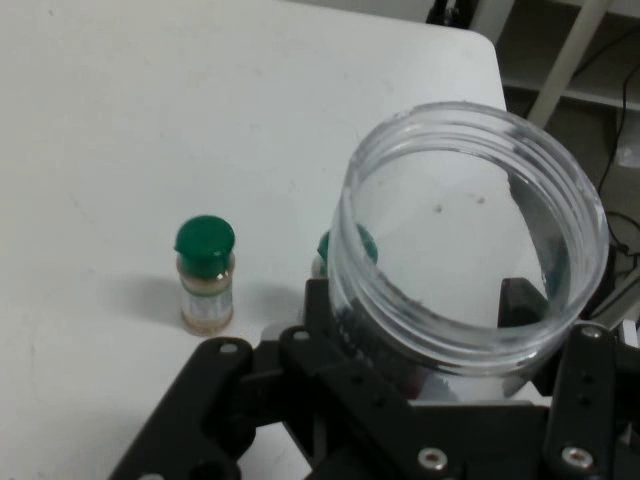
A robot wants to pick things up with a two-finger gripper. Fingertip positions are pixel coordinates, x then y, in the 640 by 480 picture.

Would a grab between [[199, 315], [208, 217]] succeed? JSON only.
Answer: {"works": true}

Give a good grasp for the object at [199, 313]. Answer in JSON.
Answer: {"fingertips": [[158, 264], [250, 261]]}

